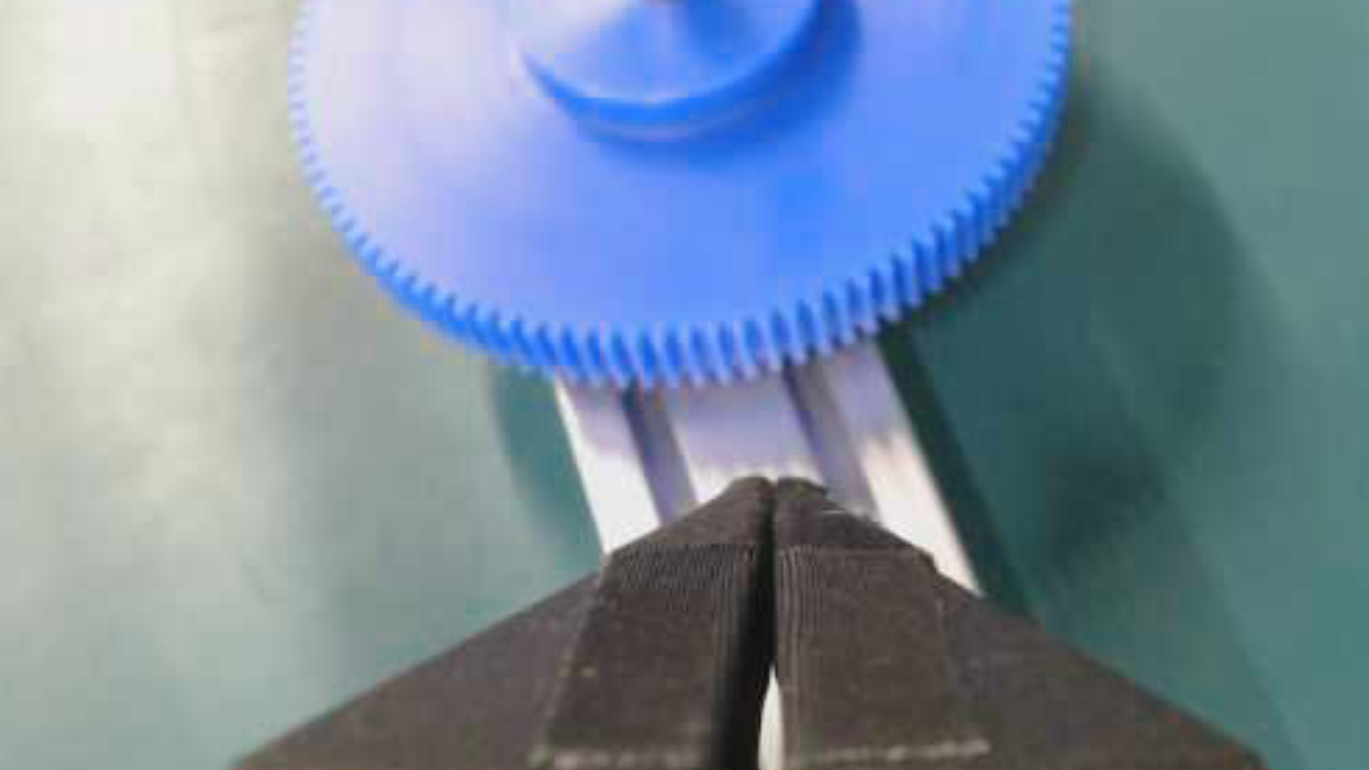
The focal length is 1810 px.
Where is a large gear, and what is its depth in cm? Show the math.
Pixel: (614, 182)
Opposite edges: (291, 85), (1063, 85)
Apparent span = 1063 - 291 = 772 px
Actual span ~ 14.5 cm
Distance from the camera = focal length * actual span / apparent span = 1810 * 14.5 / 772 = 34.0 cm
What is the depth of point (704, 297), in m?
0.31
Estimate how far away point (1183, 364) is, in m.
0.35
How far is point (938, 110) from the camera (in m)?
0.32
